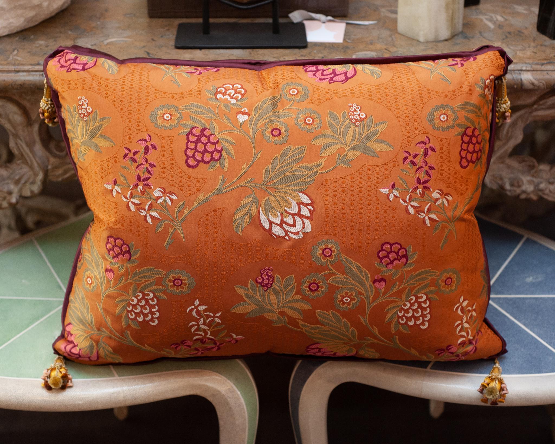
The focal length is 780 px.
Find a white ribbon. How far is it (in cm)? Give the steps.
Pixel: (322, 18)
Edge pixels: (289, 15), (376, 22)
Size in the image = √((376 - 289)² + (22 - 15)²) = 87 px
Physical size ≈ 13.7 cm
Distance from the camera = focal length × physical size / size in the image = 780 × 13.7 / 87 = 122.8 cm
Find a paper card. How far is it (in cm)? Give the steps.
Pixel: (325, 31)
Edge pixels: (305, 27), (344, 34)
Size in the image = √((344 - 305)² + (34 - 27)²) = 40 px
Physical size ≈ 6.1 cm
Distance from the camera = focal length × physical size / size in the image = 780 × 6.1 / 40 = 119.0 cm
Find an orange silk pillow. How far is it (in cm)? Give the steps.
Pixel: (277, 206)
Edge pixels: (91, 206), (474, 206)
Size in the image = 474 - 91 = 383 px
Physical size ≈ 45.8 cm
Distance from the camera = focal length × physical size / size in the image = 780 × 45.8 / 383 = 93.3 cm
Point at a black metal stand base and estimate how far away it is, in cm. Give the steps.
Pixel: (239, 36)
Edge pixels: (175, 37), (305, 36)
Size in the image = √((305 - 175)² + (37 - 36)²) = 130 px
Physical size ≈ 19.4 cm
Distance from the camera = focal length × physical size / size in the image = 780 × 19.4 / 130 = 116.4 cm
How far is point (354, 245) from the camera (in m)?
0.916
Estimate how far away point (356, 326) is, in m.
0.945
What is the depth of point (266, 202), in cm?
90.6
